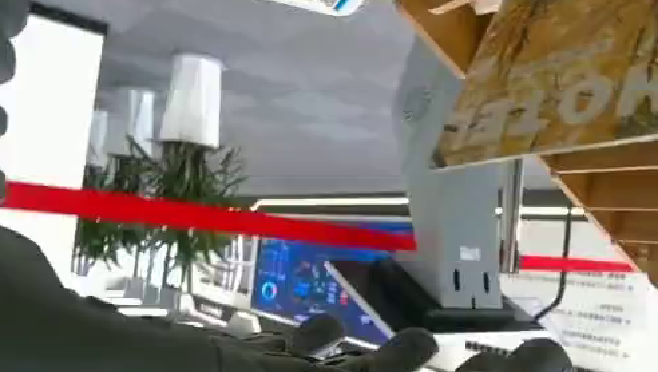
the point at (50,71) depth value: 2.8 meters
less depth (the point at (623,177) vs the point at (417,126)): the point at (623,177)
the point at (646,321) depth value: 4.8 meters
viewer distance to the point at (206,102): 3.0 meters
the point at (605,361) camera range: 5.0 meters
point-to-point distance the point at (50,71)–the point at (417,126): 2.0 meters
